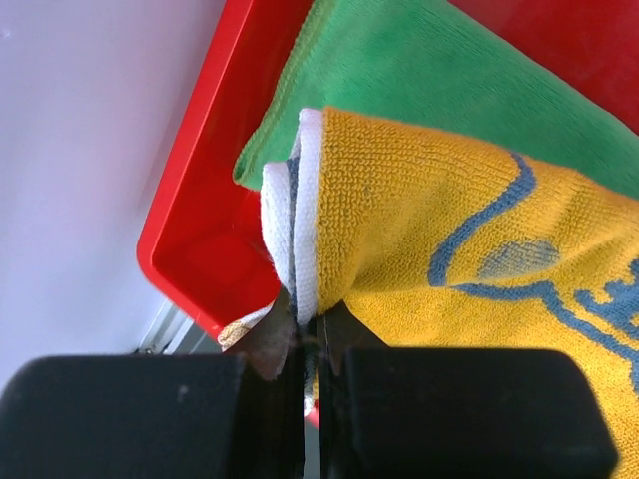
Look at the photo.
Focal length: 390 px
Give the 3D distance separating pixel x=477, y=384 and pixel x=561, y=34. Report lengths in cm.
20.5

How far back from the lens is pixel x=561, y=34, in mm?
178

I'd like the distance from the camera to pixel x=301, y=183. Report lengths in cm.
10.8

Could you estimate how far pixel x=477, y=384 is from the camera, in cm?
3.3

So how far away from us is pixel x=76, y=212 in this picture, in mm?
219

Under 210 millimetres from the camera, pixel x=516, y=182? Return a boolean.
True

